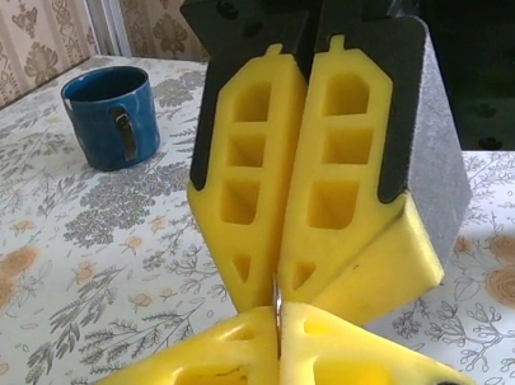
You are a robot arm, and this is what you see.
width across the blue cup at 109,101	83mm
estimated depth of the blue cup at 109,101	476mm
